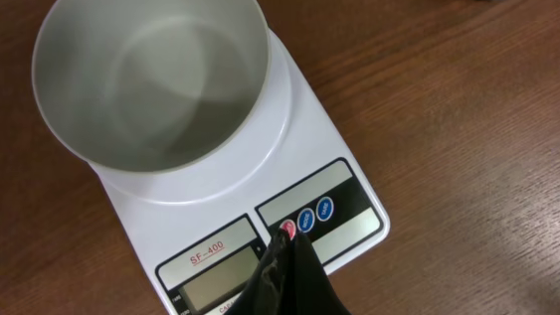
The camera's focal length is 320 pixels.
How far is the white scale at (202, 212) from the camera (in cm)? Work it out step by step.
Actual size ≈ 15.2 cm
Edges: (137, 256), (337, 131)
Size in pixels = sqrt((337 - 137)^2 + (256 - 131)^2) = 236 px
Depth = focal length * actual size / size in pixels = 320 * 15.2 / 236 = 20.6 cm
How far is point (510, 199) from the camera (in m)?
0.232
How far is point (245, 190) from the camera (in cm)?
21.1
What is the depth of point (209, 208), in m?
0.208
